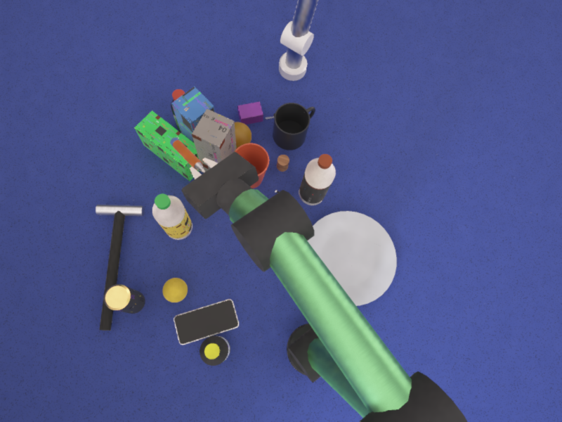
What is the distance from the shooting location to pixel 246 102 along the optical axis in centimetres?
116.1

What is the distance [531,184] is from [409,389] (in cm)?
88.3

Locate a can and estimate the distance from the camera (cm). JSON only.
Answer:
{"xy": [123, 299], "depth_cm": 85.7}

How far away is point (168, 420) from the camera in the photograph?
91.7 cm

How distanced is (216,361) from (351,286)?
371 mm

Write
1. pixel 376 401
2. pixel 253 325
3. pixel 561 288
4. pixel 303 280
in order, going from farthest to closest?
pixel 561 288 > pixel 253 325 > pixel 303 280 > pixel 376 401

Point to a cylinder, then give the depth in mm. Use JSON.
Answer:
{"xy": [282, 162], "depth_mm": 1071}

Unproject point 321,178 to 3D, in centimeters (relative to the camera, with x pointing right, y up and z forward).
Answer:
(9.0, 7.2, 93.2)

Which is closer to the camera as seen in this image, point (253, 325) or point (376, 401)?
point (376, 401)

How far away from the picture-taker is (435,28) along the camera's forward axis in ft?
4.200

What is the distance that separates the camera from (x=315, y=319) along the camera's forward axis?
1.835ft

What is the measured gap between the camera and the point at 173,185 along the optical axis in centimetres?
107.6

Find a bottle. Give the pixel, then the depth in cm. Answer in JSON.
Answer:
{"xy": [172, 216], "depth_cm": 88.6}

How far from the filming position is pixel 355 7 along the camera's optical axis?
128.3cm

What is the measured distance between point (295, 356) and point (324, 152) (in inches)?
21.42

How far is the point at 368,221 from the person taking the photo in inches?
41.99

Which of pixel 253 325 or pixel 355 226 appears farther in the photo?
pixel 355 226

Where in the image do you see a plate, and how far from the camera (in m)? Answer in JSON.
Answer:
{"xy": [356, 254], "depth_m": 1.052}

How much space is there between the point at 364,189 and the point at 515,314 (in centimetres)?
48.6

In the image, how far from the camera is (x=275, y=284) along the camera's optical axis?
1.020m

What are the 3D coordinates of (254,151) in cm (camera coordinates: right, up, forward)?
(-6.5, 14.7, 102.7)
